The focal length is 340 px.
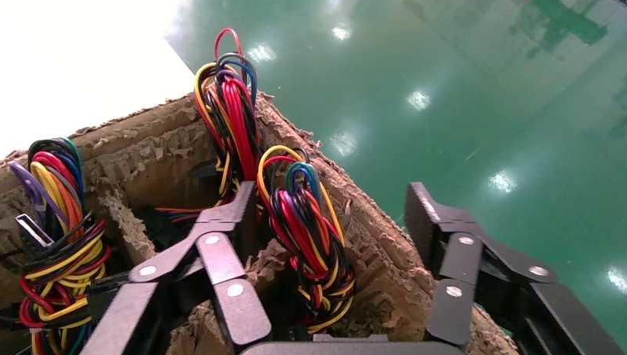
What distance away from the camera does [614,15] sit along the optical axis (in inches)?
129.88

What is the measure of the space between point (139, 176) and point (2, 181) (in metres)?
0.059

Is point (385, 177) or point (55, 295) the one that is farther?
point (385, 177)

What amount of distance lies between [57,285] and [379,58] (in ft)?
6.487

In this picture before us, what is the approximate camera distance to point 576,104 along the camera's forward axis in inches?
85.02

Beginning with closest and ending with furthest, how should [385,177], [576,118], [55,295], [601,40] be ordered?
[55,295], [385,177], [576,118], [601,40]

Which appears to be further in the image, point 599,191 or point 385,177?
point 599,191

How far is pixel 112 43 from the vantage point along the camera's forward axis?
56.0 centimetres

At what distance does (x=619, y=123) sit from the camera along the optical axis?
214.4cm

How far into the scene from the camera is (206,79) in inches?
7.23

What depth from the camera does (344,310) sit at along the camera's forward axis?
18.6 centimetres

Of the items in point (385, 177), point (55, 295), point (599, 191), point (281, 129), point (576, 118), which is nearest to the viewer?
point (55, 295)

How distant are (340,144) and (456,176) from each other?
55.5 cm

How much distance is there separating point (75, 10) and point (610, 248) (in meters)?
2.064

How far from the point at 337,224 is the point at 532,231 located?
5.277 ft

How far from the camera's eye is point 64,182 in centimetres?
13.5

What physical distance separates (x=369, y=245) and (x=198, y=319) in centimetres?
9.4

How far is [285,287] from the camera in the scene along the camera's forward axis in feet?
0.618

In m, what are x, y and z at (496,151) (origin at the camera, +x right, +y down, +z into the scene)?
(0.919, -0.132, 1.706)

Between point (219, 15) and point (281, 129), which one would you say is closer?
point (281, 129)

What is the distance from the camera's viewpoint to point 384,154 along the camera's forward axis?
1.511 m

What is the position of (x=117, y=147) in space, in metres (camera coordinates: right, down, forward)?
(-0.099, -0.015, 0.169)

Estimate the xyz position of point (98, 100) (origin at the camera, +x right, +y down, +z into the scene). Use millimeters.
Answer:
(-313, -112, 488)
